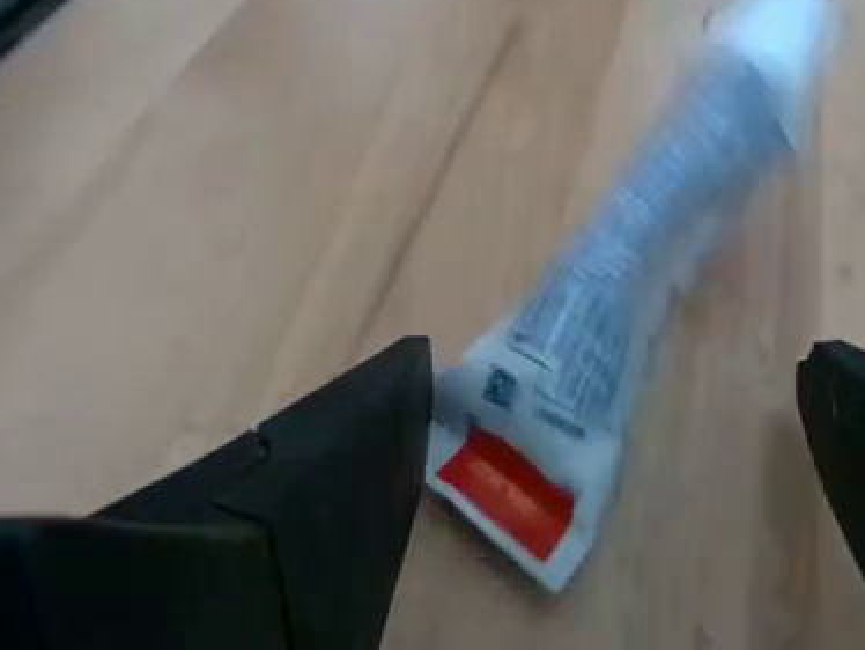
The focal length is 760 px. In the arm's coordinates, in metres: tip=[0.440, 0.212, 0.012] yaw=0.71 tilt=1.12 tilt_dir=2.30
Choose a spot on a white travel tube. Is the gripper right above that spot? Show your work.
White travel tube: at (641, 269)
Where the gripper would land: (617, 369)
Gap right in the image ≈ 0.004 m
Gap up in the image ≈ 0.016 m
Image right, in the arm's axes = (cos(yaw), sin(yaw)) = (cos(0.71), sin(0.71)) = (0.758, 0.652)
Image up, in the arm's axes = (-sin(yaw), cos(yaw)) = (-0.652, 0.758)
Move = gap right × image right + gap up × image up = 0.004 × (0.758, 0.652) + 0.016 × (-0.652, 0.758) = (-0.007, 0.015) m
Target = tip + move = (0.440, 0.212) + (-0.007, 0.015) = (0.433, 0.227) m
Distance to move = √((-0.007)² + 0.015²) = 0.017 m
Lined up (within 0.02 m)? 0.017 < 0.02, so yes
